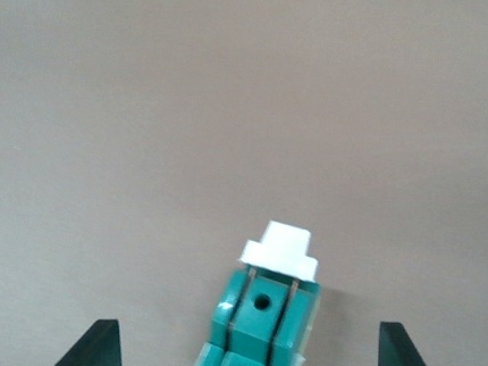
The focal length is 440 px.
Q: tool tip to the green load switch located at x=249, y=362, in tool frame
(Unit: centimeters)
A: 0.3 cm left / 2.9 cm down / 4.3 cm forward.
